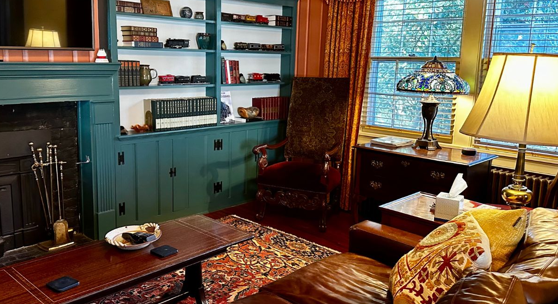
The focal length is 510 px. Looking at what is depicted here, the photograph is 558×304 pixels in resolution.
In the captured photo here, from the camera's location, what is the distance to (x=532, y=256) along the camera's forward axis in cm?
168

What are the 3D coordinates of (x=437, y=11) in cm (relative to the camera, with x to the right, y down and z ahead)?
(134, -120, 438)

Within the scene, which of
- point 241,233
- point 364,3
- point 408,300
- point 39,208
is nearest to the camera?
point 408,300

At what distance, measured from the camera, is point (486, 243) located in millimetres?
1733

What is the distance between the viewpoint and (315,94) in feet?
15.7

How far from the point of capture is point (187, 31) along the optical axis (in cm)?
456

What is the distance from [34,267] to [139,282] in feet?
1.64

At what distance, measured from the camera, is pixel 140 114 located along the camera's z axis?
432 centimetres

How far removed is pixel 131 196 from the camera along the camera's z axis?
4.12 metres

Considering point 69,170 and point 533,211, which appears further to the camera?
point 69,170

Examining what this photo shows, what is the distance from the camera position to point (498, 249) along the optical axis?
188 cm

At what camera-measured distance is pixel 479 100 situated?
7.23 ft

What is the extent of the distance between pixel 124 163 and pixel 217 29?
1466mm

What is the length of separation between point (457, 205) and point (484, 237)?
0.98 metres

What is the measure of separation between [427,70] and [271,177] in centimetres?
154

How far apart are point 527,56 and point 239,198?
334 centimetres

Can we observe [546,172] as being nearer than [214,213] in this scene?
Yes

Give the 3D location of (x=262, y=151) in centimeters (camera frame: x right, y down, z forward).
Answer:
(-15, 0, 459)

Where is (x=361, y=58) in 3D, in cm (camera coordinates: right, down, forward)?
(76, -86, 471)

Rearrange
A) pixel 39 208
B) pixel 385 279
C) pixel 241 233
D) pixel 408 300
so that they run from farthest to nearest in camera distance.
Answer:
1. pixel 39 208
2. pixel 241 233
3. pixel 385 279
4. pixel 408 300

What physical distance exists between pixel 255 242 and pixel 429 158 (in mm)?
1464

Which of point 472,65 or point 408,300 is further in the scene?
point 472,65

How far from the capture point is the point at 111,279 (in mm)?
2188
